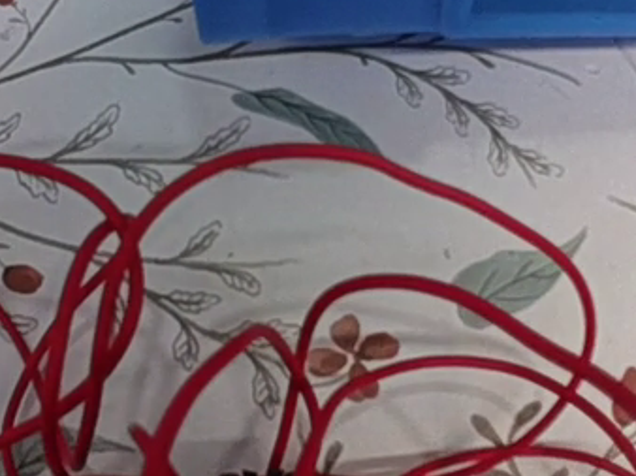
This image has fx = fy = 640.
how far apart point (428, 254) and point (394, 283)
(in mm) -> 9 mm
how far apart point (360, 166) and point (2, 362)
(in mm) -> 77 mm
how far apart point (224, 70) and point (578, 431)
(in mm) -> 99 mm
